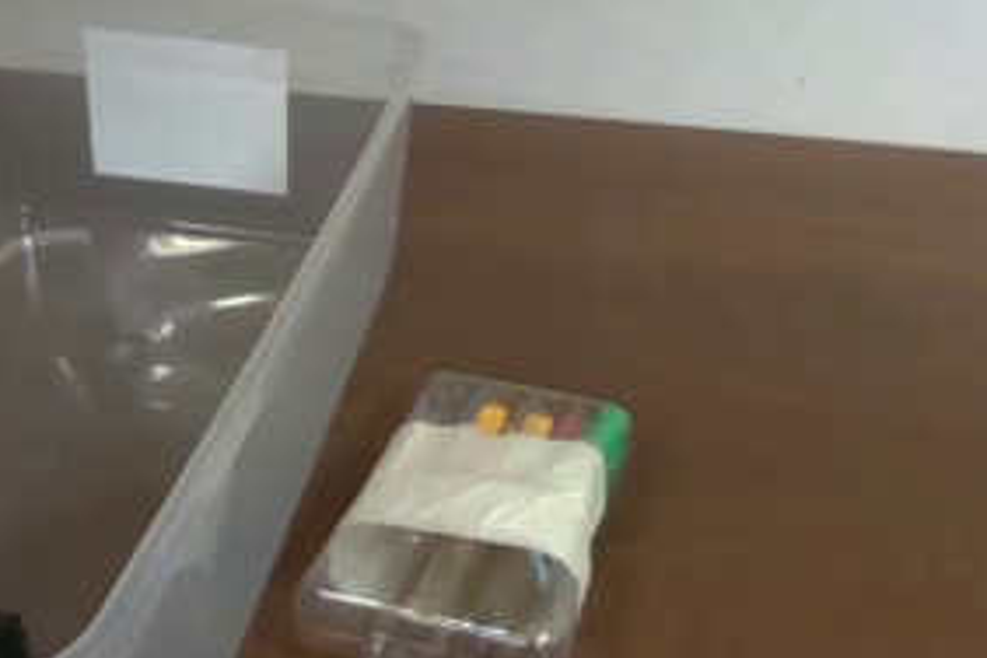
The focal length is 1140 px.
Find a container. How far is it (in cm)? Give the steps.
Position in the image: (446, 586)
Opposite edges: (346, 512), (585, 581)
Size in the image = sqrt((585 - 346)^2 + (581 - 512)^2) = 249 px
Real size ≈ 6.6 cm
Depth = focal length * real size / size in the image = 1140 * 6.6 / 249 = 30.2 cm
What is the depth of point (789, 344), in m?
0.457
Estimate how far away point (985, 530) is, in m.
0.372
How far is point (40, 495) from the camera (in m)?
0.344
